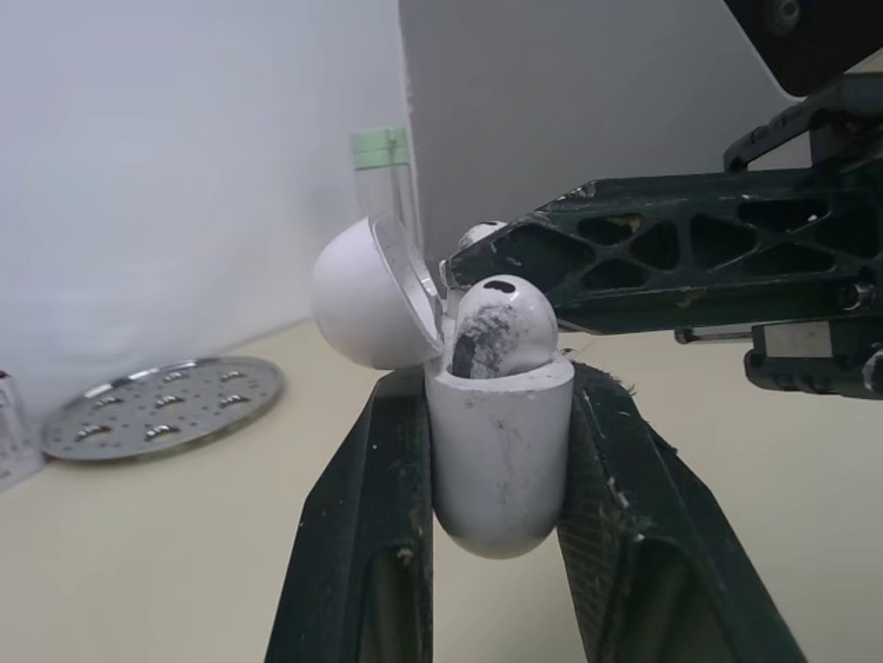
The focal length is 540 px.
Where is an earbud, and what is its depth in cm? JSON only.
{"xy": [507, 328], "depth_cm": 7.2}
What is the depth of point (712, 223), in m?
0.09
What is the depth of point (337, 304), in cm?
7.4
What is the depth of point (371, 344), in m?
0.07
